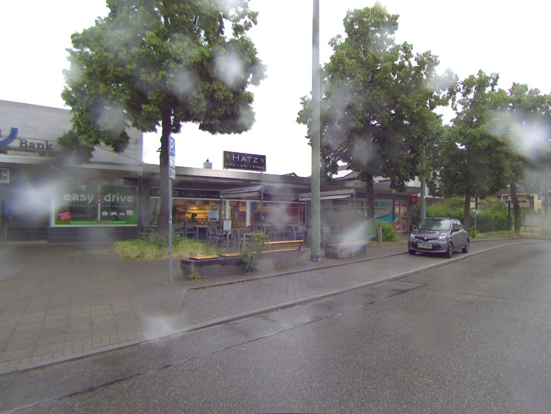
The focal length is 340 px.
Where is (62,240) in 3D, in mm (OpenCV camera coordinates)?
(-10069, 1552, 16699)

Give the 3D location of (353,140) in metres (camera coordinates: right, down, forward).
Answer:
(4.14, -3.34, 17.65)

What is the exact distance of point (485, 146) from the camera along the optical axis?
22.1 m

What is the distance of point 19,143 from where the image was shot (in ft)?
50.2

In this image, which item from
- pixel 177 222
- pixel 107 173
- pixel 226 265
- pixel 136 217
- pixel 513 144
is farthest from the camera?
pixel 513 144

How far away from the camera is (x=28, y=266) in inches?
387

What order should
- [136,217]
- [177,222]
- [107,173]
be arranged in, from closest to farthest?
[136,217], [107,173], [177,222]

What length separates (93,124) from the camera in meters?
11.6

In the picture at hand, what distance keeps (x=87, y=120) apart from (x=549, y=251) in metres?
13.8

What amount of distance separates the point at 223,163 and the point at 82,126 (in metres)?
9.07

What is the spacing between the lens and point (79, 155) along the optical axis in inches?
534

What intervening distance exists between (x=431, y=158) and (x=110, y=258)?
23.5 meters

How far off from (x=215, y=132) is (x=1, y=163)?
30.3 feet

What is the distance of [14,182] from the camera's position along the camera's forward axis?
58.1 feet

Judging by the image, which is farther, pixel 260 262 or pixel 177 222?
pixel 177 222

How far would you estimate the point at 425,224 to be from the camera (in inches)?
594

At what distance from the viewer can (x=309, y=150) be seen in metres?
11.7

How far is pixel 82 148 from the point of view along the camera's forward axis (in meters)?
13.7

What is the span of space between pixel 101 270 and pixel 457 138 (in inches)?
865

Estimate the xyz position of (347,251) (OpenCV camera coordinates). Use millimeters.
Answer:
(2692, 1586, 12520)

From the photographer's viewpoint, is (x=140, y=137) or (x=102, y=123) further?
(x=140, y=137)

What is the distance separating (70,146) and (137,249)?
4.59 meters
